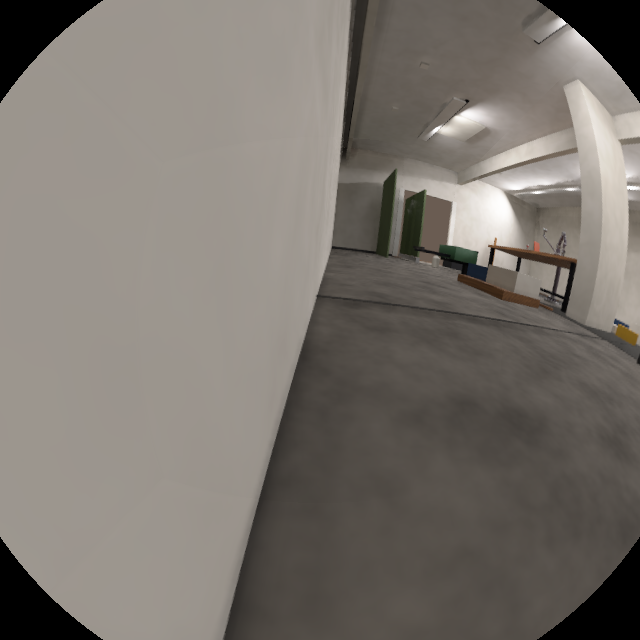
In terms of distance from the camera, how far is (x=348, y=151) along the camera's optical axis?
208.62 inches

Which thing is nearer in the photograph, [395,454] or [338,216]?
[395,454]

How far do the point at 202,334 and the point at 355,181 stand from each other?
24.882 feet

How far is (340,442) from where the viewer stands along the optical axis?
296 millimetres

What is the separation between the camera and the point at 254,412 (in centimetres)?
17.8

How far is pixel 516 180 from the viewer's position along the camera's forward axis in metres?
4.472

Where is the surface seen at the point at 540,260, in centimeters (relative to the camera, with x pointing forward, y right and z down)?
(292.0, 420.5, -113.5)

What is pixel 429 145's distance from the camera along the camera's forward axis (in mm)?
4549

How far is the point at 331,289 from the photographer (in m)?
1.231

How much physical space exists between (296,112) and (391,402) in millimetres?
447

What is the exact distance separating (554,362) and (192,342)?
1.083 meters

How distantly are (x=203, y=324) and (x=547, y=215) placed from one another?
1084.7 centimetres

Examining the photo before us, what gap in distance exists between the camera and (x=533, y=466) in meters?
0.207

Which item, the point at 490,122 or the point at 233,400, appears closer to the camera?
the point at 233,400

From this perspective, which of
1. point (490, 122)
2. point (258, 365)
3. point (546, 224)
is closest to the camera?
point (258, 365)

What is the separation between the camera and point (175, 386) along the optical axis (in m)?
0.069

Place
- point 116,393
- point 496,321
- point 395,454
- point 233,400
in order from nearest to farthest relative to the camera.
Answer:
point 116,393 → point 233,400 → point 395,454 → point 496,321

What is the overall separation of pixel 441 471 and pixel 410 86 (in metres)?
4.948

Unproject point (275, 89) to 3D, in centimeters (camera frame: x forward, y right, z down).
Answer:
(10.2, -3.1, -15.8)

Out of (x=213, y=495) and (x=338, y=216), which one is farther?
(x=338, y=216)

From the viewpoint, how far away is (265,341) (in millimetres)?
199

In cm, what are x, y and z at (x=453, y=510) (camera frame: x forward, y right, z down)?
(17.9, 16.0, 22.8)

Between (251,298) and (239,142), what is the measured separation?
9.6 cm
